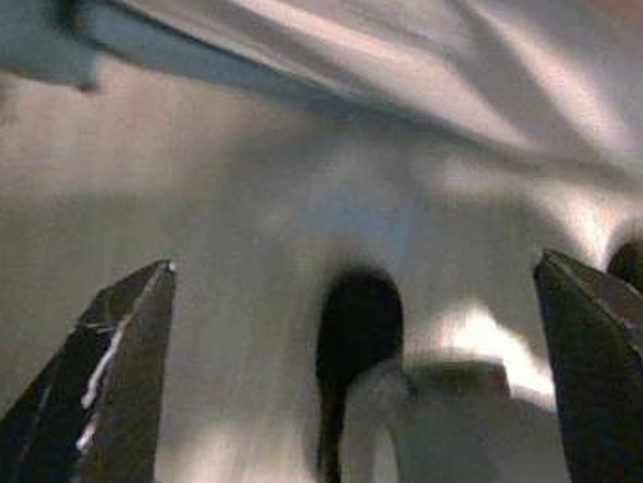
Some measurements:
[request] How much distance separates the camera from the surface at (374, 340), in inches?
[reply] Somewhere near 25.6 in.
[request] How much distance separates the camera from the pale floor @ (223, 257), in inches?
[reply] Somewhere near 25.9 in.
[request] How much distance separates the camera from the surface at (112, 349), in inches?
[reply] Somewhere near 3.4 in.
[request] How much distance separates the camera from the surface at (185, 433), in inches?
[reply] Somewhere near 26.2 in.
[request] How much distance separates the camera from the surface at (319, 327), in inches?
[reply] Somewhere near 26.2 in.
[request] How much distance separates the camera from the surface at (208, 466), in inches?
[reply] Somewhere near 26.3 in.
